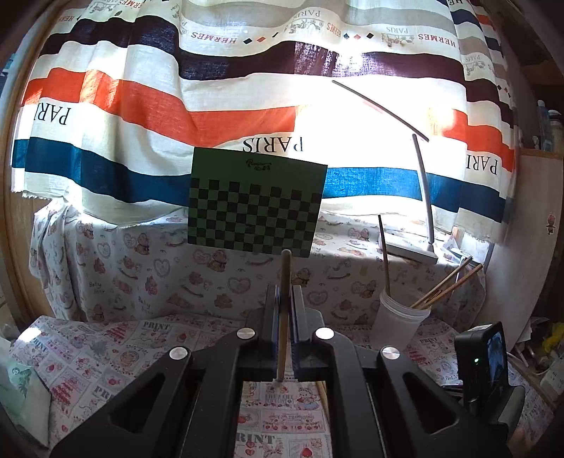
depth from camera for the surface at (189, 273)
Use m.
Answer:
About 0.319 m.
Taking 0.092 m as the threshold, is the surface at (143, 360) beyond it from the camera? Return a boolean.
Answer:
True
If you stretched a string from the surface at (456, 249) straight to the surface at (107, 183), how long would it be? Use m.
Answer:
About 0.788 m.
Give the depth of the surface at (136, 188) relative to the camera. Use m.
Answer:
About 0.295 m.
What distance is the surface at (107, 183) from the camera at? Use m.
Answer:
About 0.265 m.
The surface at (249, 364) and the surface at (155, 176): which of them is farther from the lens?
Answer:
The surface at (155, 176).
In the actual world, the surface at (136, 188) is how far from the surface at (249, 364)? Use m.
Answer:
About 0.346 m.
